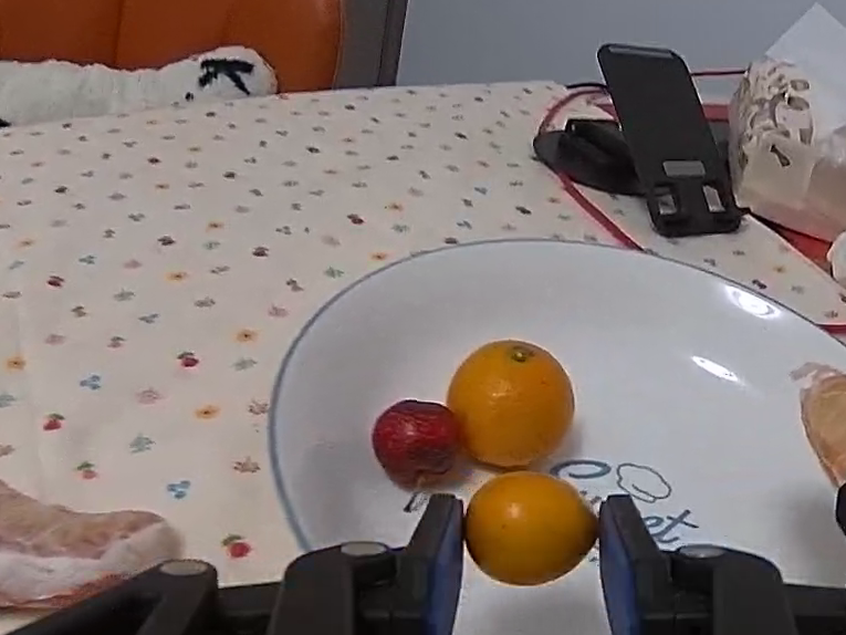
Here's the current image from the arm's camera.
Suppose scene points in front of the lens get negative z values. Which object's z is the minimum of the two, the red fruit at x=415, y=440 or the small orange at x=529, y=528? the red fruit
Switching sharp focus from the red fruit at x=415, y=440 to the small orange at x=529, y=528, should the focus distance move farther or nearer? nearer
